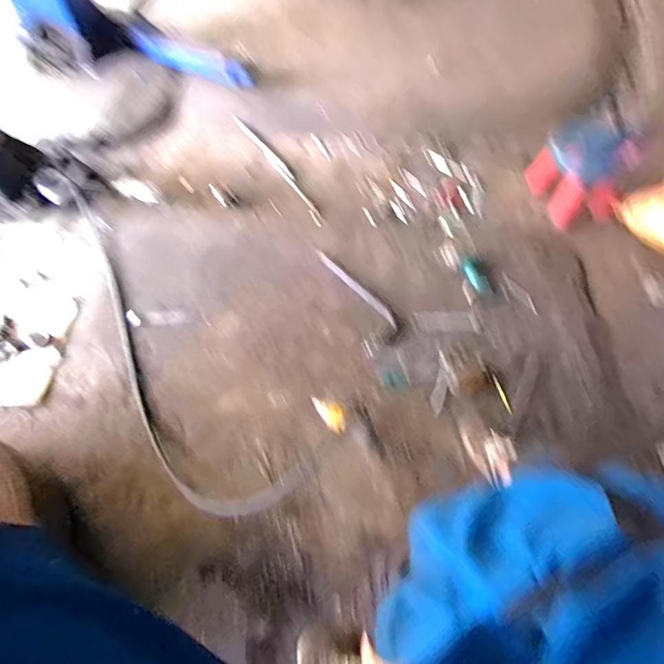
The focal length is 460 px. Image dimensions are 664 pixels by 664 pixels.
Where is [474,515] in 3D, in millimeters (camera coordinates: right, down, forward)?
(138, 178, 449)

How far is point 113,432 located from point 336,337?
767 millimetres

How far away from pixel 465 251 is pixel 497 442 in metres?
0.758

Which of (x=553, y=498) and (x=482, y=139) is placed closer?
(x=553, y=498)

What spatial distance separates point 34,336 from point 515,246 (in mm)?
1821

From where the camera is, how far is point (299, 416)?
4.777ft

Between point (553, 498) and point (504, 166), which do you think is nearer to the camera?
point (553, 498)

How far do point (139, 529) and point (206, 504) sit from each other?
0.181m

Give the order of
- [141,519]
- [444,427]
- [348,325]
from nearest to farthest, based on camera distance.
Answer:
[141,519], [444,427], [348,325]

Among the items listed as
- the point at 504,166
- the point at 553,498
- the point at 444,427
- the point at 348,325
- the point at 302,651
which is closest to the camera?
the point at 553,498

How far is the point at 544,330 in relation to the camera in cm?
166.0

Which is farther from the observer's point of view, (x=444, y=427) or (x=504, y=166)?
(x=504, y=166)

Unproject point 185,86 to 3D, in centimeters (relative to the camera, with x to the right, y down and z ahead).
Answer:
(-73.3, -123.3, 233.0)

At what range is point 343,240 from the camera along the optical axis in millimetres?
1897

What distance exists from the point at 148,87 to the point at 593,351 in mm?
2364

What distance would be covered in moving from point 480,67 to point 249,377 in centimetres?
197.9

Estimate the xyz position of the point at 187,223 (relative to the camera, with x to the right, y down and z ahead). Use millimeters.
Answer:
(-596, -449, 1912)

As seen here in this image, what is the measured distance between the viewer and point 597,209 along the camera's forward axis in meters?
2.100

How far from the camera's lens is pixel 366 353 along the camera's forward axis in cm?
157.6

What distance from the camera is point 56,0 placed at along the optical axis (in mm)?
2093

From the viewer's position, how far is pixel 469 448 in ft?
4.444

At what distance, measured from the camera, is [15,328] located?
1523 millimetres

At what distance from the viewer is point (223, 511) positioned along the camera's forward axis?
1.234 meters
